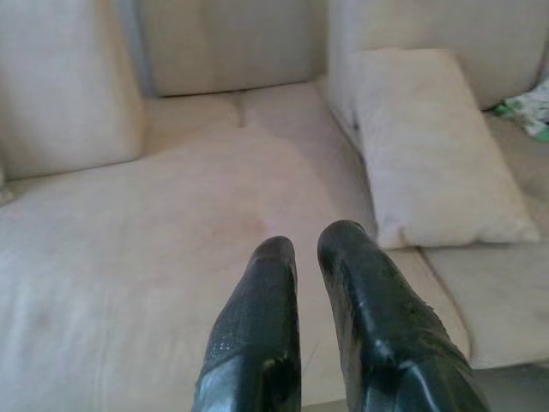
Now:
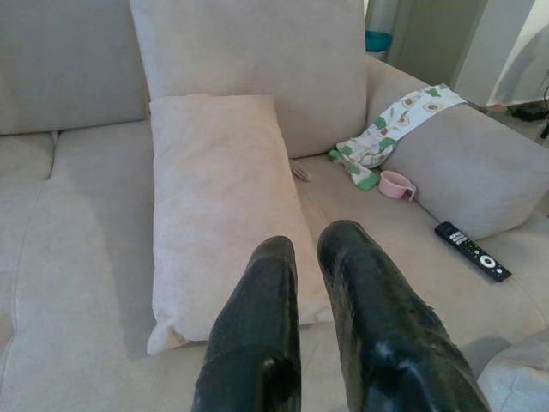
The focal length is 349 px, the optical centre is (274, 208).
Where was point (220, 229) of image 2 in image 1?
[434, 155]
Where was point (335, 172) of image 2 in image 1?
[506, 126]
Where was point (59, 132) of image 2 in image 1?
[241, 91]
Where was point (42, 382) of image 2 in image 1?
[299, 258]
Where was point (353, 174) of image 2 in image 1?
[528, 127]
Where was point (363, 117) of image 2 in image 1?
[536, 72]
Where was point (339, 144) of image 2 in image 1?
[508, 99]
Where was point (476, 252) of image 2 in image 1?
out of view
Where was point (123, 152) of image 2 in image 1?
[301, 106]
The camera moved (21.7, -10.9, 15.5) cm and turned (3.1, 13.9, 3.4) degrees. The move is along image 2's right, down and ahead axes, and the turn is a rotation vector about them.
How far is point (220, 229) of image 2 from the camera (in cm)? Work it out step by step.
In image 1: (434, 155)
Lens distortion: small
With the camera's turn undone = (434, 155) rotated by (-3.1, -13.9, -3.4) degrees = (337, 171)
Parallax in x = 337 - 220 = 117 px
Pixels from centre = 337 - 274 = 63 px
Depth = (focal length * move right - pixels from centre * move ahead) / parallax = (349 * 21.7 - 63 * 15.5) / 117 = (7573.3 - 976.5) / 117 = 6596.8 / 117 = 56.4 cm
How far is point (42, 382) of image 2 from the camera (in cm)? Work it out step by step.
In image 1: (299, 258)
Lens distortion: small
With the camera's turn undone = (299, 258) rotated by (-3.1, -13.9, -3.4) degrees = (217, 279)
Parallax in x = 217 - 42 = 175 px
Pixels from centre = 217 - 274 = -57 px
Depth = (focal length * move right - pixels from centre * move ahead) / parallax = (349 * 21.7 - (-57) * 15.5) / 175 = (7573.3 - (-883.5)) / 175 = 8456.8 / 175 = 48.3 cm
